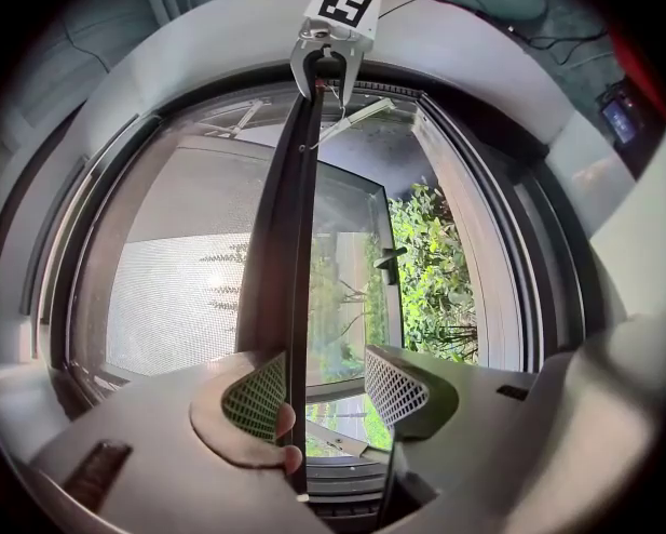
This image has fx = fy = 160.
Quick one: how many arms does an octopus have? Eight arms
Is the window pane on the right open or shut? Open, swung outward
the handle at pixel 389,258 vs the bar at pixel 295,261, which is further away The handle, by depth.
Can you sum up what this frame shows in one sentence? A wide-angle gripper view of a dark-framed window with greenery outside, with fingertips visible by the left jaw and another gripper at the top.
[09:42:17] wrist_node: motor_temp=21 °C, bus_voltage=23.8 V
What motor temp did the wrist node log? The wrist node logged a motor temperature of 21 °C.
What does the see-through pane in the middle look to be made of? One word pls Glass
